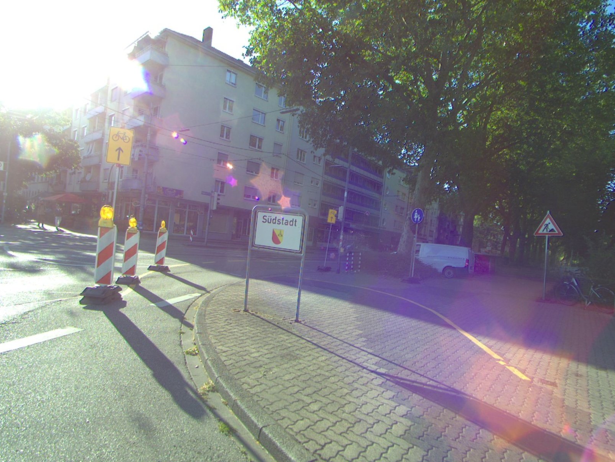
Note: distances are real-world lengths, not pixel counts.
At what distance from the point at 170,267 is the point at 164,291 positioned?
14.8 feet

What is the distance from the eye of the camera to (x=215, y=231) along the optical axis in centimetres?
3987

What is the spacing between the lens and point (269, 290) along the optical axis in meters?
9.43

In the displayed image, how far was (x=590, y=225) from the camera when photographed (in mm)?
18736

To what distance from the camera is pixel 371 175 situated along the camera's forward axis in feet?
209

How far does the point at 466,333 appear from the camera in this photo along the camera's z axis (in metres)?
6.88

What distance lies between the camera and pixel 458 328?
23.8ft

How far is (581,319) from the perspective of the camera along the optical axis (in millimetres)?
9831

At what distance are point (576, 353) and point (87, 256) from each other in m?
13.6

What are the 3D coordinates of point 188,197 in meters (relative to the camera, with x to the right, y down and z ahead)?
(-11.43, -3.07, 36.70)

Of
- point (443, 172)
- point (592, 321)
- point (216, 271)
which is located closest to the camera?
point (592, 321)

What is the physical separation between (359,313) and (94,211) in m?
44.0

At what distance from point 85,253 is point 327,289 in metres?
8.88

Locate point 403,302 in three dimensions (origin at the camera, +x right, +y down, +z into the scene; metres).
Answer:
(2.51, 1.80, 9.90)

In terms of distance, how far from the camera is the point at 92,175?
43079 mm

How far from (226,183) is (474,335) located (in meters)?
35.4

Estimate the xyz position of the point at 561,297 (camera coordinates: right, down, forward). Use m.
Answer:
(8.34, 2.10, 12.39)

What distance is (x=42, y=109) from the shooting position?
3196 cm

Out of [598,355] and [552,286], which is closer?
[598,355]

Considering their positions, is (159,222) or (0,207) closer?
(0,207)

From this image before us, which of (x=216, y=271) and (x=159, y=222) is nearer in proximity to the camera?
(x=216, y=271)

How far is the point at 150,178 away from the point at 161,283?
24171 mm

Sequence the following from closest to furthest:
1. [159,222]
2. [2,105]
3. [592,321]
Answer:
[592,321] < [2,105] < [159,222]
